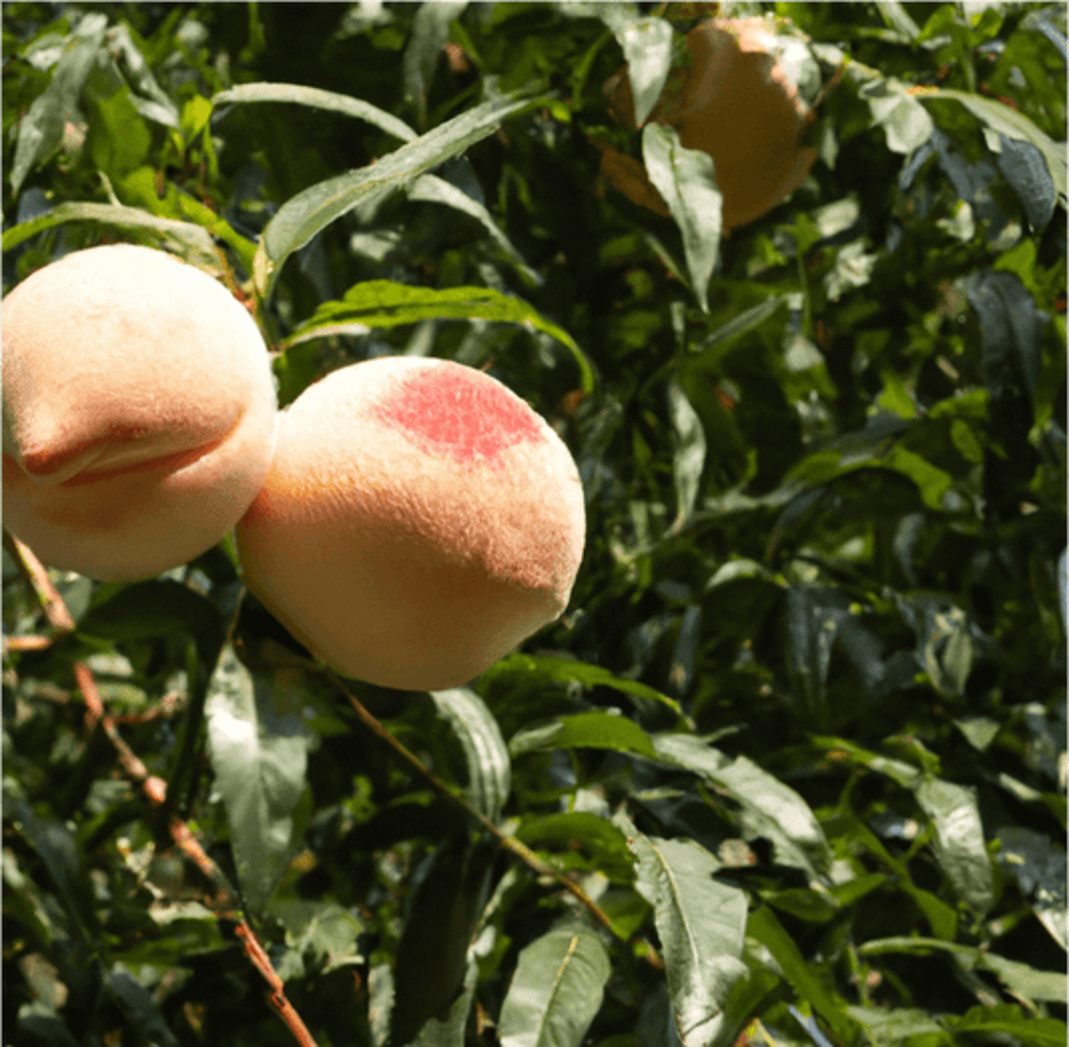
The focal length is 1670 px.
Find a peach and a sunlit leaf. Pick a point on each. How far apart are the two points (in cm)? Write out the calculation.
Peach: pixel (414, 522), depth ≈ 33.3 cm
Sunlit leaf: pixel (257, 769), depth ≈ 34.8 cm
Gap in the image plane ≈ 6.2 cm
Depth gap = 34.8 − 33.3 = 1.5 cm
Straight-line distance = √(gap in the image plane² + depth gap²) = √(6.2² + 1.5²) = 6.4 cm
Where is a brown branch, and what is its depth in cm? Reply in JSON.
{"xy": [480, 817], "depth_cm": 39.2}
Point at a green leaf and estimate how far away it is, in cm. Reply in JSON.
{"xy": [428, 305], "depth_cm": 37.8}
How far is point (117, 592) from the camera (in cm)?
39.9
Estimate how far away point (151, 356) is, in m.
0.323
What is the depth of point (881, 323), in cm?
52.9
